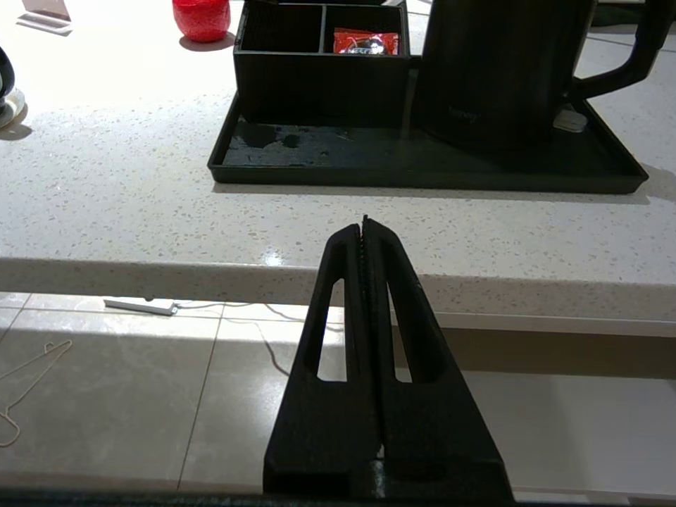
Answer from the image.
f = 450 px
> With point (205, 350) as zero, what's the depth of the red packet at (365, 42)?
-79.7 centimeters
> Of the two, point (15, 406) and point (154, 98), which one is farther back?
Point (15, 406)
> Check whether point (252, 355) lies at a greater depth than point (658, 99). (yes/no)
Yes
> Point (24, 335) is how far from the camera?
125.1 centimeters
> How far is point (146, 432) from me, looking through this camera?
109.1 centimeters
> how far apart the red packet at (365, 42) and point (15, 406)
123.2 centimeters
